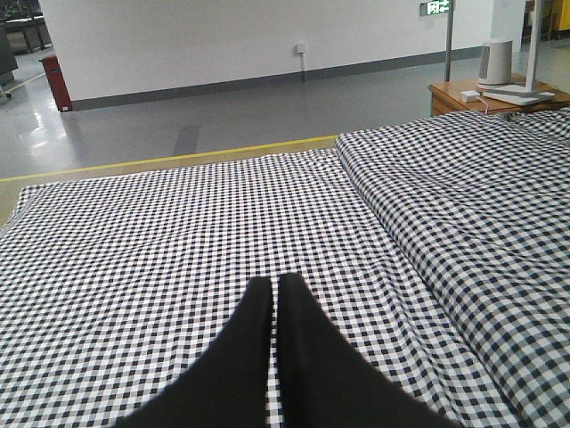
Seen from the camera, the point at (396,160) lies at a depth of 117.3 centimetres.
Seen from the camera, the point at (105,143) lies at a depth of 357.0 centimetres.
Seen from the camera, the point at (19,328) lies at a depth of 82.2 centimetres.
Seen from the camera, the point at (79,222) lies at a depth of 119.2 centimetres.
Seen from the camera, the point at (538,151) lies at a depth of 103.4 centimetres.
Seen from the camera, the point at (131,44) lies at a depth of 441.7 centimetres.
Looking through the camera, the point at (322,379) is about 7.0 centimetres away.
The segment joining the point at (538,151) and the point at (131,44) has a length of 419.1 centimetres.
